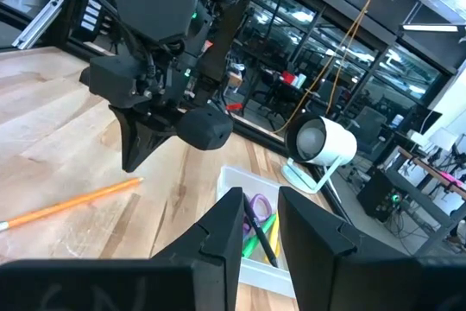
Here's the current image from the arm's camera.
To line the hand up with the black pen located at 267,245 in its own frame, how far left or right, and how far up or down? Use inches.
1.0 inches to the right; 7.3 inches down
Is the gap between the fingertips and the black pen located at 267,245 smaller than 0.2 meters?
nope
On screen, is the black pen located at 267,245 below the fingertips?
yep
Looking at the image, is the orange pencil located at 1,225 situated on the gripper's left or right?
left
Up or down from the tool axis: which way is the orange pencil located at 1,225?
down
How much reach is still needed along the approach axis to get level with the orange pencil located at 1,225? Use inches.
about 4.0 inches
